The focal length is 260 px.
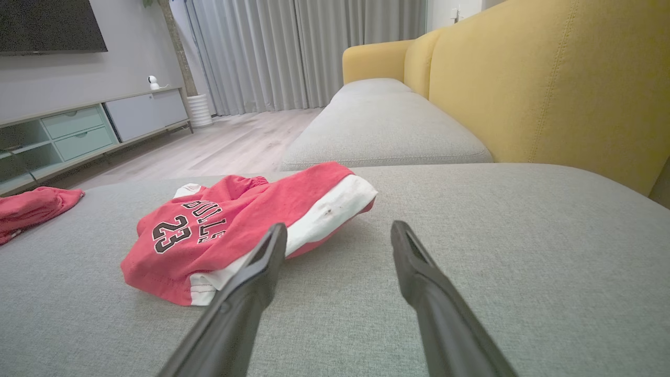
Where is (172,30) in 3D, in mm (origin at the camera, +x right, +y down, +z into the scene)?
(-1854, -2040, 2849)

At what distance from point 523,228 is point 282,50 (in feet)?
12.949

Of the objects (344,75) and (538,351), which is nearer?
(538,351)

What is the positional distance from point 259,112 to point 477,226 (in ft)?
13.408

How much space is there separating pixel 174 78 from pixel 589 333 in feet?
12.896

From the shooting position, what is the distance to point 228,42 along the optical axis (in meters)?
3.463

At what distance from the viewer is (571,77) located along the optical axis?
451mm

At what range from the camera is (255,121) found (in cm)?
321.7

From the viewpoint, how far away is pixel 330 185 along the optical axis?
0.246 m

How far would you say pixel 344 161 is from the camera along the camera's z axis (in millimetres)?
640

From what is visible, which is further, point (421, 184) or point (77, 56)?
point (77, 56)

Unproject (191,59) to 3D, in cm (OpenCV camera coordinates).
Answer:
(-190.1, -197.1, 333.2)

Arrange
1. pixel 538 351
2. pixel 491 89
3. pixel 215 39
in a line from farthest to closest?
pixel 215 39, pixel 491 89, pixel 538 351

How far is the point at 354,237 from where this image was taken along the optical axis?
275 mm

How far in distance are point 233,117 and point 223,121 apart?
11.83 inches

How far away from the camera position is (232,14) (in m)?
3.292

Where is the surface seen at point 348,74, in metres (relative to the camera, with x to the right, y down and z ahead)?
(0.138, -1.397, 2.660)

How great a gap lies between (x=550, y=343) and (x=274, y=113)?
3.876 metres

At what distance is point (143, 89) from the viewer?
2639 millimetres

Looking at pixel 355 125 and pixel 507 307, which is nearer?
pixel 507 307

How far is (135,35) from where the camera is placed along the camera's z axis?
2524 mm

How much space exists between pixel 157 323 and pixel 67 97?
111.66 inches

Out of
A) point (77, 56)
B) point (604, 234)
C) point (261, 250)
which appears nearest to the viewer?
point (261, 250)
